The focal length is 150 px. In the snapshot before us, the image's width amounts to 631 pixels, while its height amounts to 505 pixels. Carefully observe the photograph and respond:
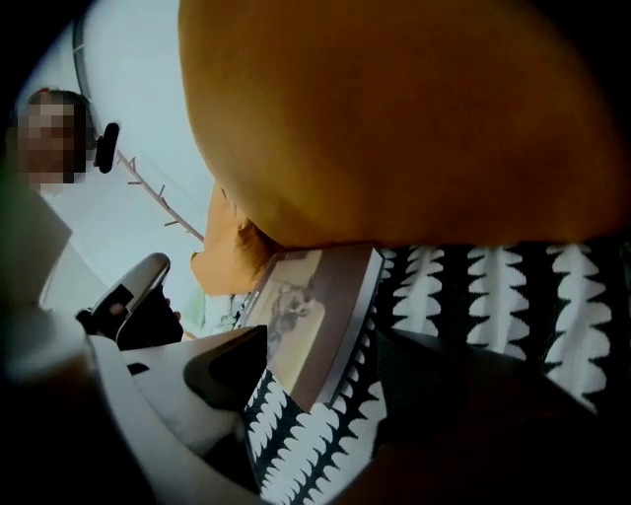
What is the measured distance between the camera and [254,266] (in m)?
0.345

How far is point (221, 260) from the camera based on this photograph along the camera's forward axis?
0.351 metres

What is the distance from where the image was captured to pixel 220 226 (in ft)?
1.256

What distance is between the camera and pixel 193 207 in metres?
0.905

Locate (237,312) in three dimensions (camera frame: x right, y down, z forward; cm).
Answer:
(-25.8, 18.6, 41.6)

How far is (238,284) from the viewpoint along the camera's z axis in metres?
0.388

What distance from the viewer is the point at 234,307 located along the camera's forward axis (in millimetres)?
416

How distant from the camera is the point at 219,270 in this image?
14.62 inches

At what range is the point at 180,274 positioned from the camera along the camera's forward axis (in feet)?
3.680

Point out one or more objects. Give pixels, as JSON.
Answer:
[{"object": "big orange cushion", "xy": [394, 118]}, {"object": "book", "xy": [318, 310]}, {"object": "black-and-white patterned throw", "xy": [482, 295]}]

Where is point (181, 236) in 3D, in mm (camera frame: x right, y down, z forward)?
(-1383, -162, 1188)

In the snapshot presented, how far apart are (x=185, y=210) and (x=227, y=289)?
1093 millimetres

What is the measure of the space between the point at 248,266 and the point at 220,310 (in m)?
0.228

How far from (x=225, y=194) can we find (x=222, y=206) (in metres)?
0.035

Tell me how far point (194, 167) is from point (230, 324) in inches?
31.04
